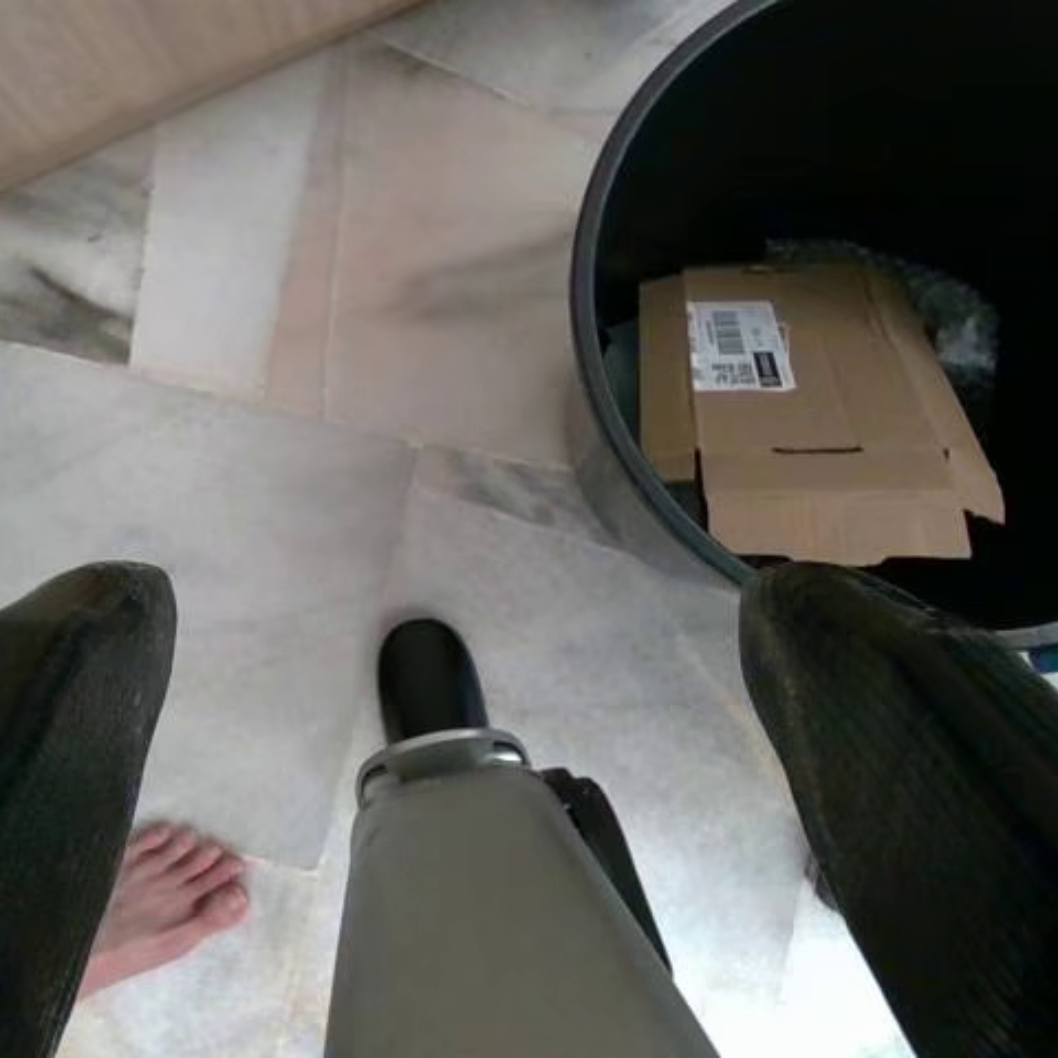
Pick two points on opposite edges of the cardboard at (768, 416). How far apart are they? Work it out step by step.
Physical size ≈ 15.4 cm
Endpoints: (641, 422), (963, 408)
Size in pixels = √((963 − 641)² + (422 − 408)²) = 322 px
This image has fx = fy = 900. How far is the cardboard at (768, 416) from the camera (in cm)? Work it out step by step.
Depth = focal length × physical size ÷ size in pixels = 900 × 15.4 ÷ 322 = 43.0 cm
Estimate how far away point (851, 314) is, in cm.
49.9
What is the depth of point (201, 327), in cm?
67.2
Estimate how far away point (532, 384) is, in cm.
65.2
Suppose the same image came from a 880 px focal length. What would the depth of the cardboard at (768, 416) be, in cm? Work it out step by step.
Depth = focal length × physical size ÷ size in pixels = 880 × 15.4 ÷ 322 = 42.1 cm
